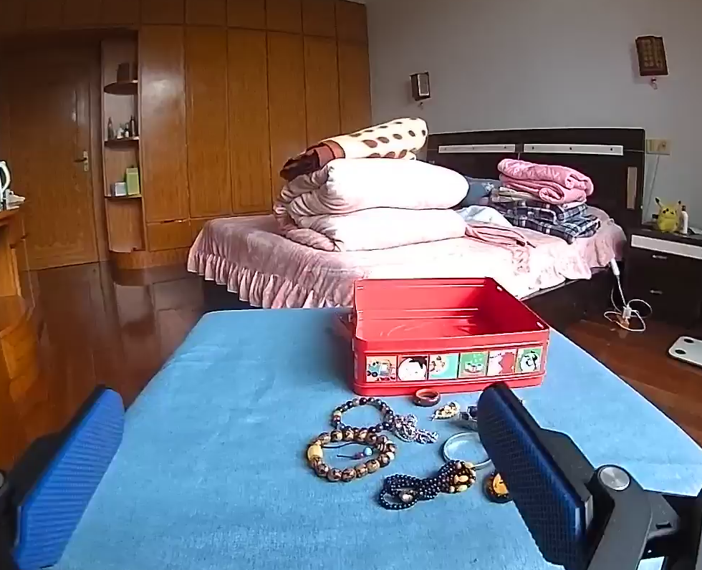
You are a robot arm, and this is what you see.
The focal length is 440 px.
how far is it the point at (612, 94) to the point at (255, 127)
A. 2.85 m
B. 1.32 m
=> A
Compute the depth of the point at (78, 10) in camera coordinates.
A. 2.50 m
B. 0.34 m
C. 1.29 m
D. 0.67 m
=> A
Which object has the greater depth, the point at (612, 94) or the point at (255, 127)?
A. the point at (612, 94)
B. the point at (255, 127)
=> B
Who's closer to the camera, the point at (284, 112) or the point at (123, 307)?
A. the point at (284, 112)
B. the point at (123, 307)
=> B
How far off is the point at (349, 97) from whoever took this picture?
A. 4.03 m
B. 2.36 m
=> A
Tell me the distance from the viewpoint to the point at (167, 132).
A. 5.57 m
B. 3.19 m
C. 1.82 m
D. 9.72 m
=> B
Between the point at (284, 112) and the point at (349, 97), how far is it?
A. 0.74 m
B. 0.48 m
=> A
